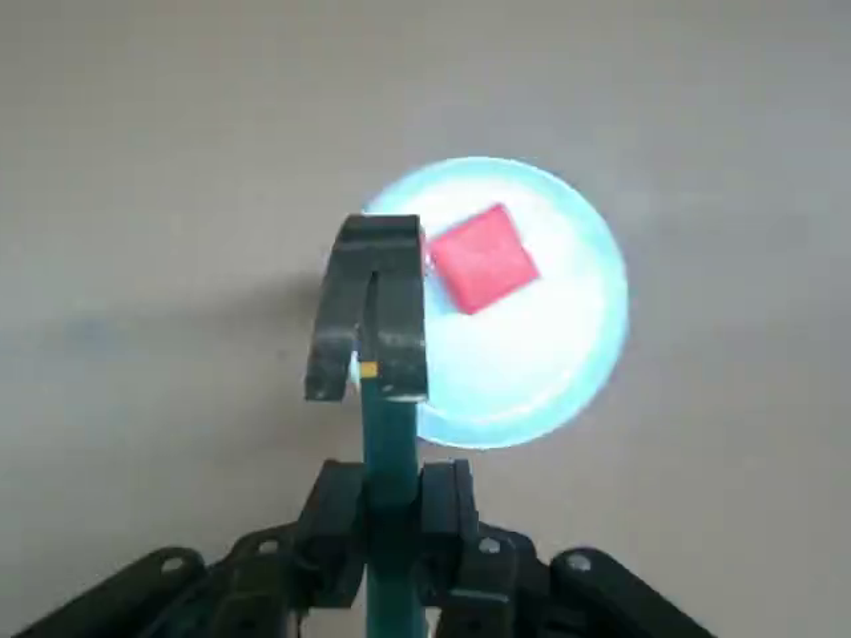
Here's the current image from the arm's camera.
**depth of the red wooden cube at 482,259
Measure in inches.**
about 11.3 in

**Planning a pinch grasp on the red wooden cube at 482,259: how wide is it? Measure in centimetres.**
about 5.0 cm

